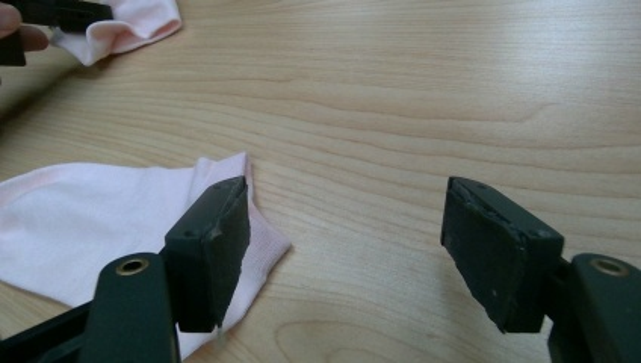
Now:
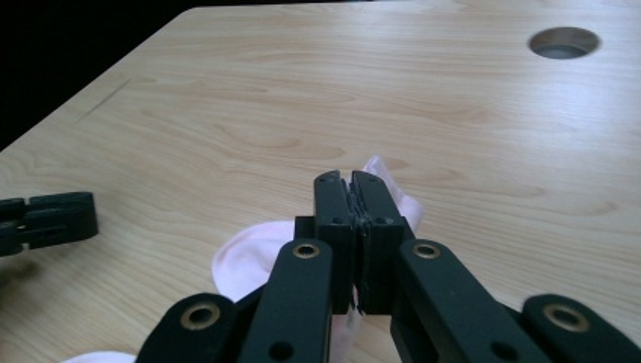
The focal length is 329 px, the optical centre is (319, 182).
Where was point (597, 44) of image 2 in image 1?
out of view
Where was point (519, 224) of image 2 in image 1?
[444, 13]
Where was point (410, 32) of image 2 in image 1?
out of view
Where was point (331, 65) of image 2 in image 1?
out of view
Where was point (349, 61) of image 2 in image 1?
out of view
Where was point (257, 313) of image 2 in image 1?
on the gripper
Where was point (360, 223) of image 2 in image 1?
on the gripper
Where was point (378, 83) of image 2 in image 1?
out of view
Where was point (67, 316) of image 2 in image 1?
[27, 157]
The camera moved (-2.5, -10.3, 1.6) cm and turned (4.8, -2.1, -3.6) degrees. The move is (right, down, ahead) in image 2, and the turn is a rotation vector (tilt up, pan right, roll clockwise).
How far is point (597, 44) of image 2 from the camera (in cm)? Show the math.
In image 1: out of view, so can't triangulate
Estimated depth: about 25.3 cm
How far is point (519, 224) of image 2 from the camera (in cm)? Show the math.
In image 1: (444, 13)
Lens distortion: small
With the camera's turn undone = (444, 13) rotated by (-4.8, 2.1, 3.6) degrees = (462, 52)
Shift in y = 52 - 224 = -172 px
Pixels from centre = 52 - 182 = -130 px
Depth = (focal length * move down - pixels from centre * move ahead) / shift = (329 * (-10.3) - (-130) * 1.6) / (-172) = (-3388.7 - (-208)) / (-172) = -3180.7 / (-172) = 18.5 cm
